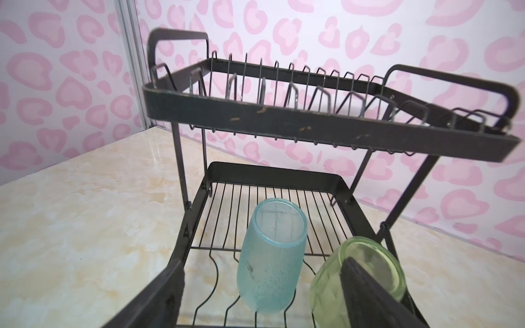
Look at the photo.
Considering the dish rack at column 327, row 122 and the yellow-green cup at column 327, row 284, the object closer to the gripper's fingertips is the dish rack.
the dish rack at column 327, row 122 is the destination; in depth from the camera, the teal cup at column 271, row 255 goes closer
Sliding the teal cup at column 271, row 255 over to the dish rack at column 327, row 122 would move it in the image in this vertical direction: up.
